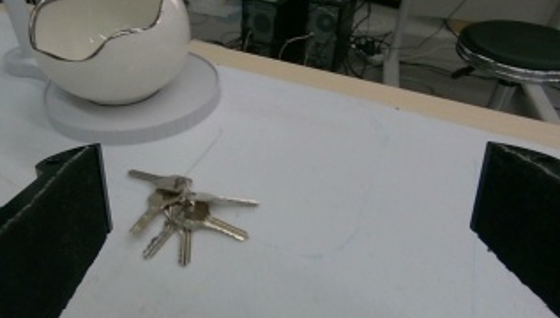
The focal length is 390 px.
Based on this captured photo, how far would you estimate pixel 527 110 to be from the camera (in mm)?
1631

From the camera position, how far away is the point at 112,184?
27.6cm

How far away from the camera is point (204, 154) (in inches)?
12.18

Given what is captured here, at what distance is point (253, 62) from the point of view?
19.29 inches

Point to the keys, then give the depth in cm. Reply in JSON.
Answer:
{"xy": [181, 209], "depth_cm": 25.6}

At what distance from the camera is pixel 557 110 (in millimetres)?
1740

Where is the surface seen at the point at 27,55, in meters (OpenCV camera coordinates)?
(-0.276, -0.113, 0.392)

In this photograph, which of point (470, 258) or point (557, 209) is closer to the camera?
point (557, 209)

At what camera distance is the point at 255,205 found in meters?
0.270

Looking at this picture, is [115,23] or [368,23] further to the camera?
[368,23]

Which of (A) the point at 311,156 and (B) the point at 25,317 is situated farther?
(A) the point at 311,156

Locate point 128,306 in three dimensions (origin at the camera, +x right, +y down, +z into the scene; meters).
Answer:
(-0.083, 0.081, 0.206)

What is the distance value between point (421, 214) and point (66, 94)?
0.318 metres

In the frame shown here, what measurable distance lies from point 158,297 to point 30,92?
0.281 m

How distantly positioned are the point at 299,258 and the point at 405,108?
236mm

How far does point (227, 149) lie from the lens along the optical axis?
12.47 inches

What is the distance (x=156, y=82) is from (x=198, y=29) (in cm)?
212.2

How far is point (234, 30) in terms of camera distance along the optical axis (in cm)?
226.7
